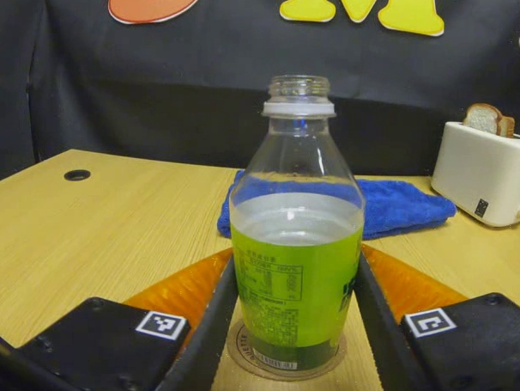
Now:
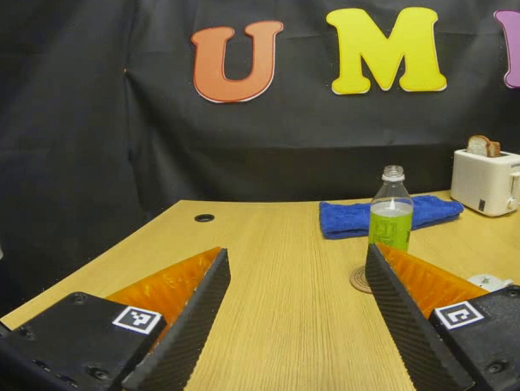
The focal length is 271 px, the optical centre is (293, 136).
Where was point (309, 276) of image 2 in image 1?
hidden
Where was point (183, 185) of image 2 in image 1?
[82, 131]
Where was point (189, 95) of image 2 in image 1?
[99, 17]
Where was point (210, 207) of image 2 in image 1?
[96, 161]
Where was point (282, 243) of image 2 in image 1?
[147, 233]
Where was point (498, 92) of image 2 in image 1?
[511, 55]
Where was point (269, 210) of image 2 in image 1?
[164, 177]
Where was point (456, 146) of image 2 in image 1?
[450, 116]
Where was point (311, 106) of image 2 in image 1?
[246, 32]
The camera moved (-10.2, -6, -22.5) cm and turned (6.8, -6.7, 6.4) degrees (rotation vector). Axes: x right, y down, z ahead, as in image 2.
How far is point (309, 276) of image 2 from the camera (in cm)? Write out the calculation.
Match in image 1: hidden, so can't triangulate
Estimated depth ~ 37.1 cm
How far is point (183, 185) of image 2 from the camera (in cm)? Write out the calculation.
Match in image 1: (82, 131)
Lens distortion: too large to triangulate
Estimated depth ~ 78.8 cm
